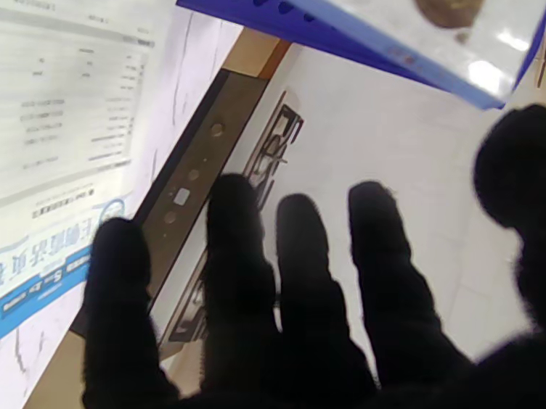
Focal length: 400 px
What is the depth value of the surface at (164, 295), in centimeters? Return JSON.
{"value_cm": 57.8}
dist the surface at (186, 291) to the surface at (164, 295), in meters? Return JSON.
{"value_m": 0.034}
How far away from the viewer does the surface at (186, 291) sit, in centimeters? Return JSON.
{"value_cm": 57.6}
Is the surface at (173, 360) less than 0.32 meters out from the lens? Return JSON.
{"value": false}
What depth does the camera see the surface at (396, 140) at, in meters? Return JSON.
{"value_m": 0.575}
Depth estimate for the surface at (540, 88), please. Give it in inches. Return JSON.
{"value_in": 19.2}
